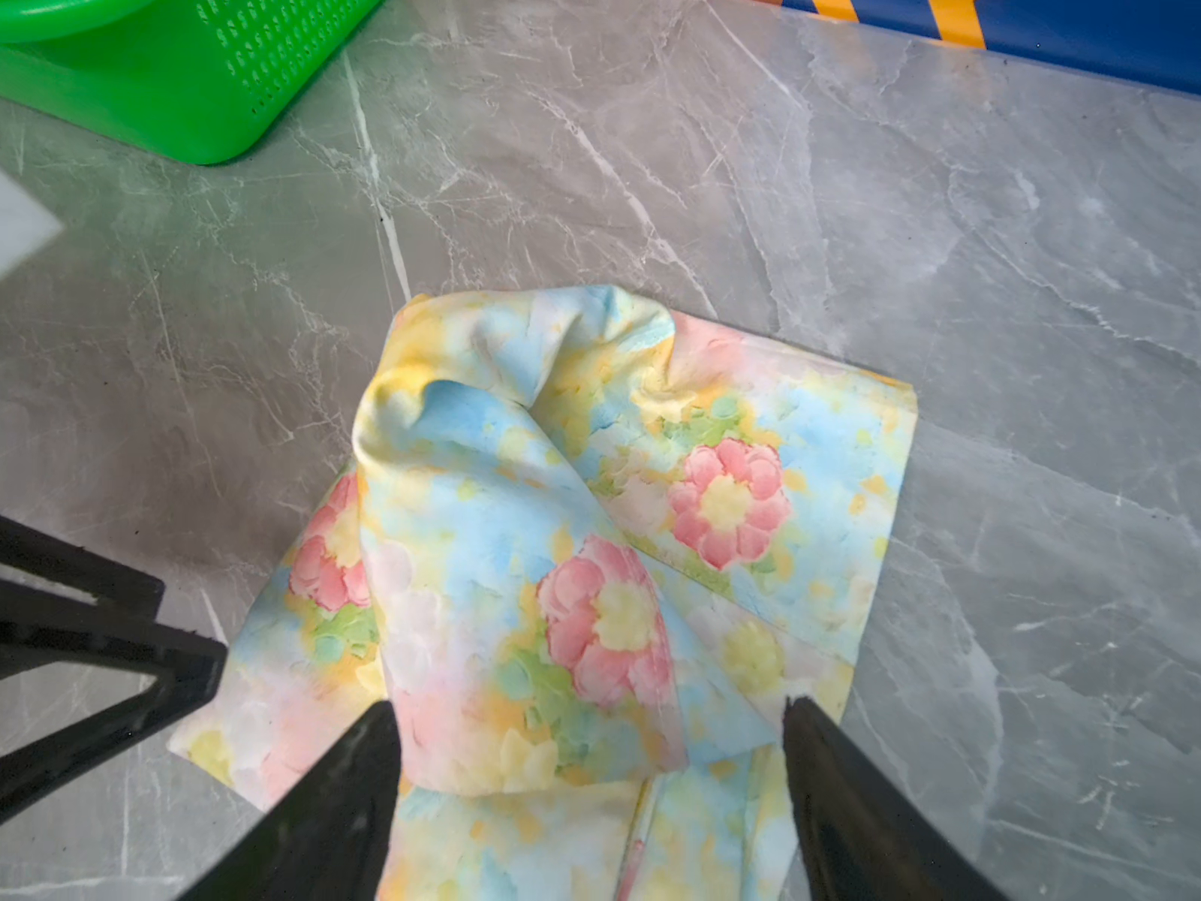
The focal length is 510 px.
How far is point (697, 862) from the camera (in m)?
0.17
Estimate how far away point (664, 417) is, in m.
0.22
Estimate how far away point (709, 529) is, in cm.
20.6
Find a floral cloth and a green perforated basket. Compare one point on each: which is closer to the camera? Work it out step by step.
Floral cloth: pixel (585, 558), depth ≈ 15.3 cm
Green perforated basket: pixel (180, 76), depth ≈ 24.5 cm
Depths: 15.3 < 24.5
Closer: floral cloth
